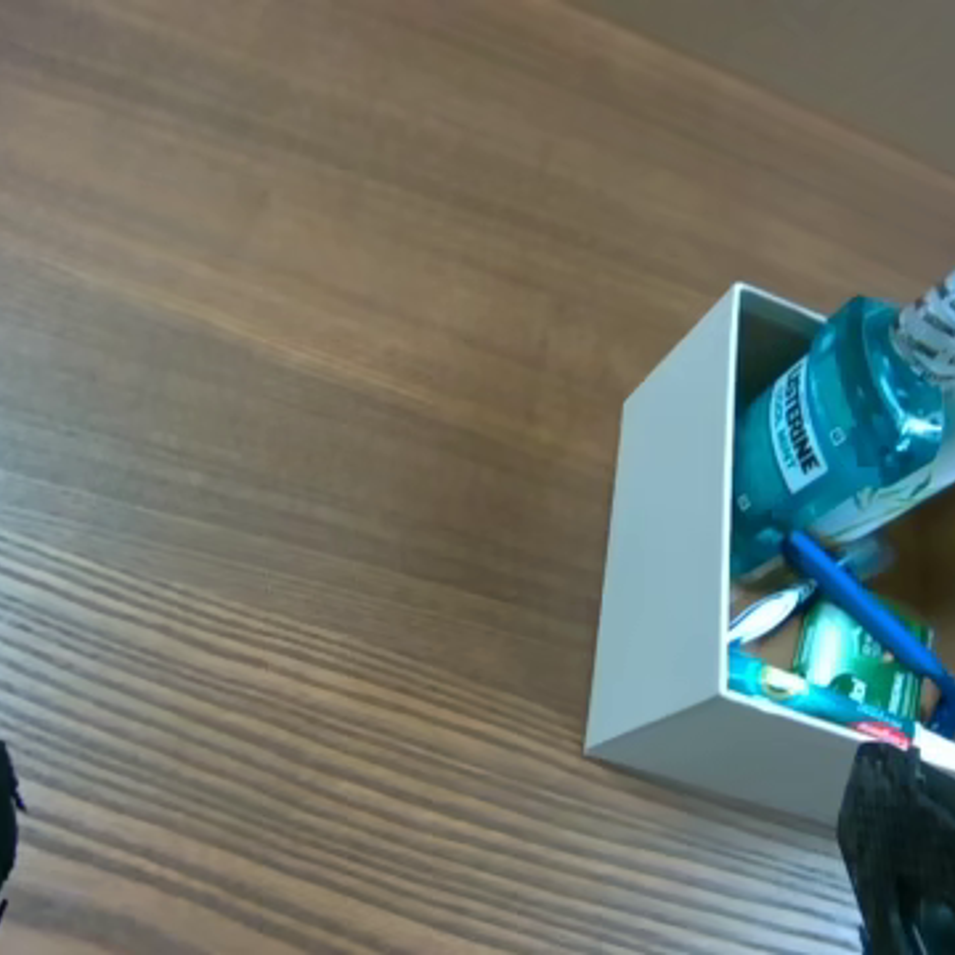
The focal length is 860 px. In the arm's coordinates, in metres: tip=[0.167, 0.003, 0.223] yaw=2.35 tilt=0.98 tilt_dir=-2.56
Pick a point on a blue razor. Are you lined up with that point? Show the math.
Blue razor: at (813, 561)
Going straight down, the gripper lands at: (229, 891)
Offset right in the image ≈ 0.240 m
Offset up in the image ≈ 0.139 m
Image right, in the arm's axes = (cos(yaw), sin(yaw)) = (cos(2.35), sin(2.35)) = (-0.703, 0.711)
Image up, in the arm's axes = (-sin(yaw), cos(yaw)) = (-0.711, -0.703)
Move = offset right × image right + offset up × image up = 0.240 × (-0.703, 0.711) + 0.139 × (-0.711, -0.703) = (-0.268, 0.073) m
Target = tip + move = (0.167, 0.003) + (-0.268, 0.073) = (-0.101, 0.076) m
Length of the move = √((-0.268)² + 0.073²) = 0.278 m
Lined up (within 0.02 m)? 0.278 ≥ 0.02, so no
